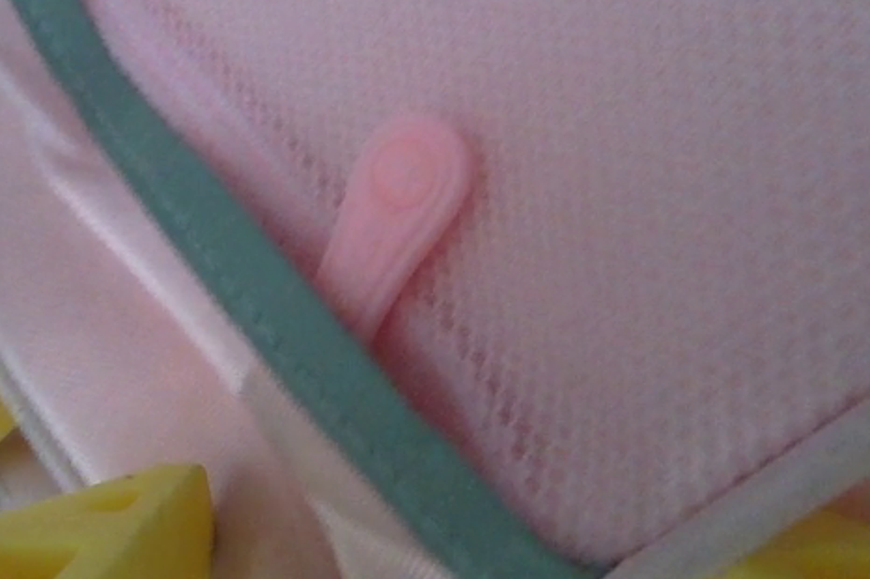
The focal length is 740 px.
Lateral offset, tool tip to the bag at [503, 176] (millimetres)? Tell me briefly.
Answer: Just about 7 mm to the right.
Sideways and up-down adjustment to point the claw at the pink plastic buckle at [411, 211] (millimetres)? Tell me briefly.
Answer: The move is 2 mm to the left and 41 mm up.
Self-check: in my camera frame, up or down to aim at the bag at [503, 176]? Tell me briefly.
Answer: Nudge it up.
